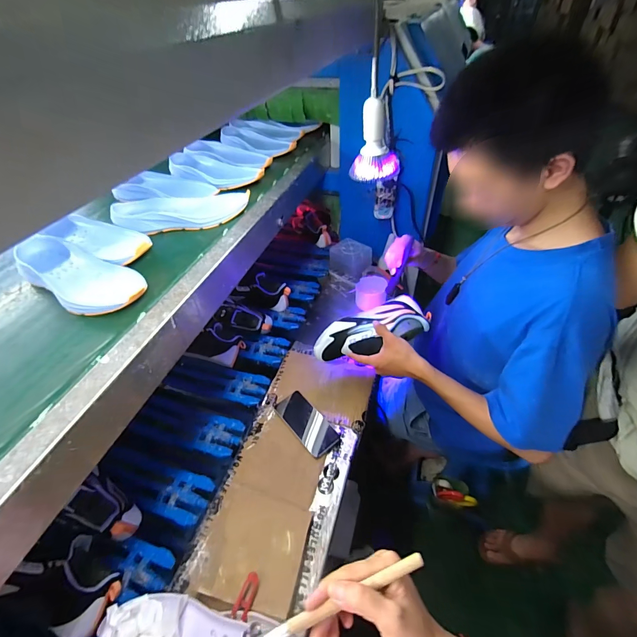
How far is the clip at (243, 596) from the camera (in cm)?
53.2
